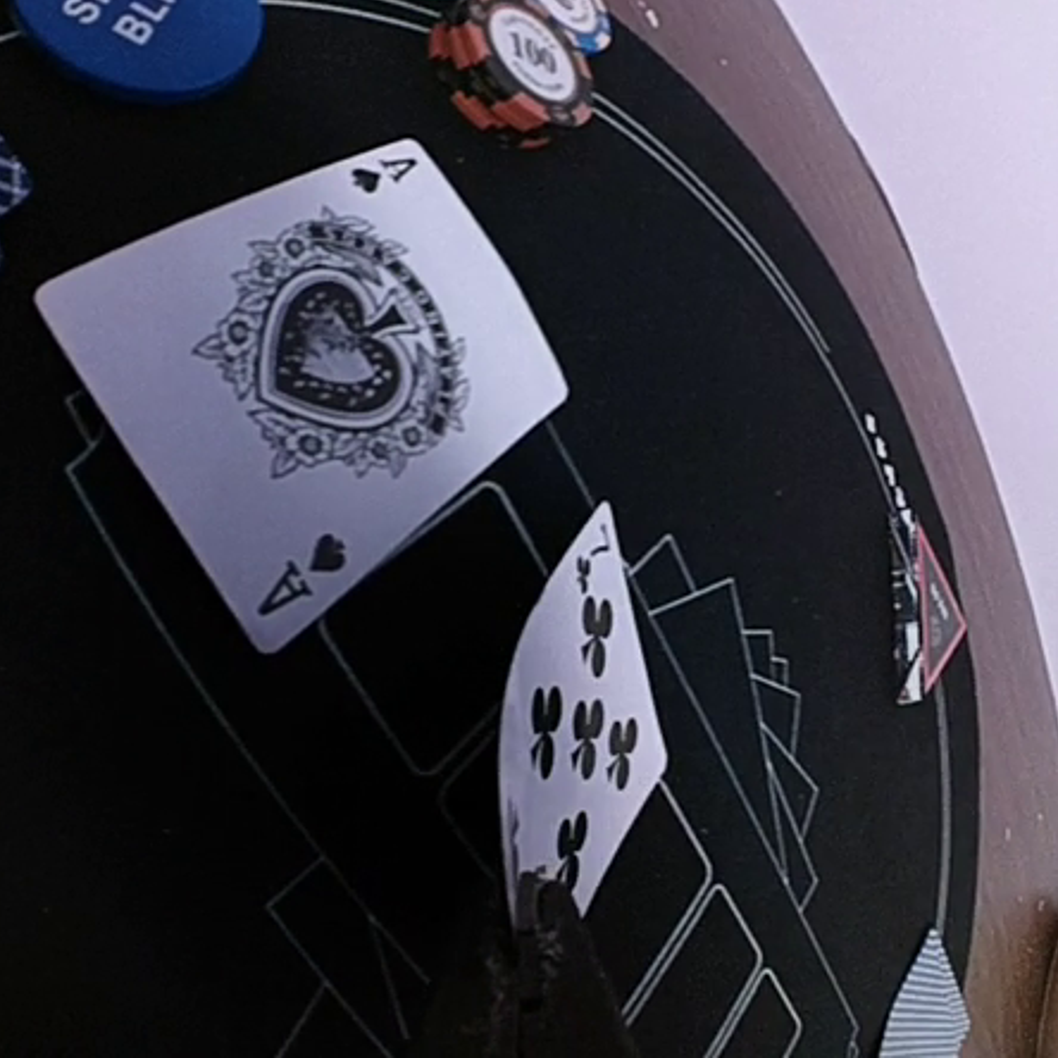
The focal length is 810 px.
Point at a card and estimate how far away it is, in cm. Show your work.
Location: (313, 356)
Edge pixels: (220, 211), (424, 522)
Apparent span = √((424 − 220)² + (522 − 211)²) = 372 px
True span ≈ 6.1 cm
Distance from the camera = focal length × true span ÷ apparent span = 810 × 6.1 ÷ 372 = 13.3 cm
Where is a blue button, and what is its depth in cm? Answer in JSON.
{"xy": [144, 3], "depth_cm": 11.1}
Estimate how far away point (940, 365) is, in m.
0.380
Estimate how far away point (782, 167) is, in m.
0.292
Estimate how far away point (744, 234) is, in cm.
24.4
